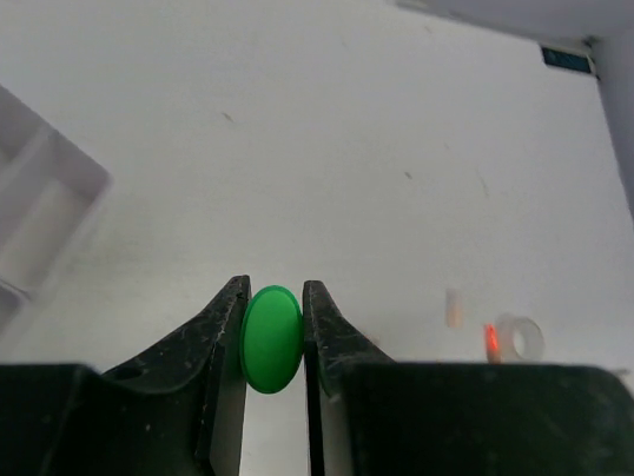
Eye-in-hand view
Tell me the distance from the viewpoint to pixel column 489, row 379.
Maybe 3.5 cm.
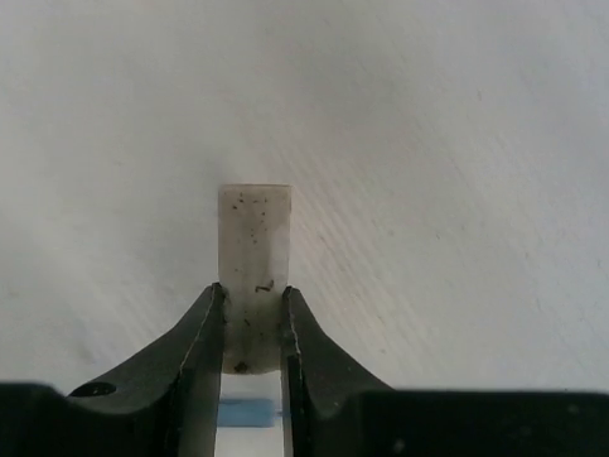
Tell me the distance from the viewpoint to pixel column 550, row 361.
Maybe 22.0 cm.
